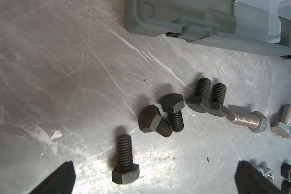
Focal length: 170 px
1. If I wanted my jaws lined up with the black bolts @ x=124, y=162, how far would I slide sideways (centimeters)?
left: 2.5
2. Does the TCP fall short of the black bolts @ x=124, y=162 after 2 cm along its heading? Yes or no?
Yes
